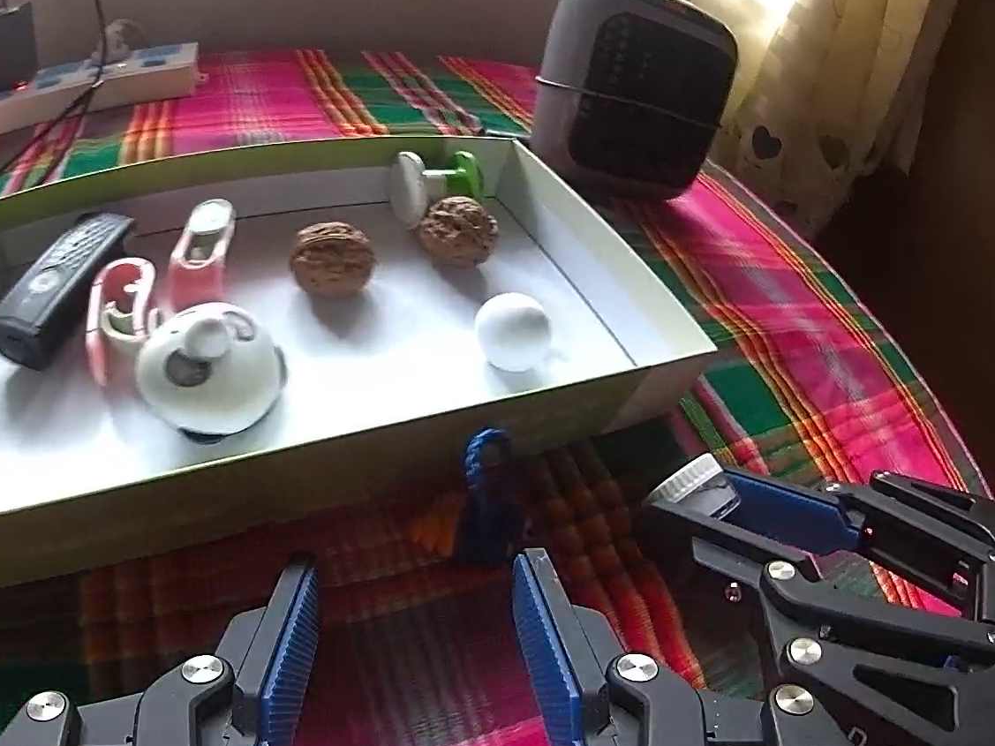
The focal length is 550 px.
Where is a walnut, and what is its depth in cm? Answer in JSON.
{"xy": [331, 259], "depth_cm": 17.5}
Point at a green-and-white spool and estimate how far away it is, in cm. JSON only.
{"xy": [431, 180], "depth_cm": 20.8}
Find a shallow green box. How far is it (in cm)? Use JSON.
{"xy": [276, 471], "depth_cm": 11.6}
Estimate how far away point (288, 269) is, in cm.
19.7
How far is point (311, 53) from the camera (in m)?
0.397
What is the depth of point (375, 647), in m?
0.124
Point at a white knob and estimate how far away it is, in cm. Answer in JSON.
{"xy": [512, 330], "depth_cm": 17.0}
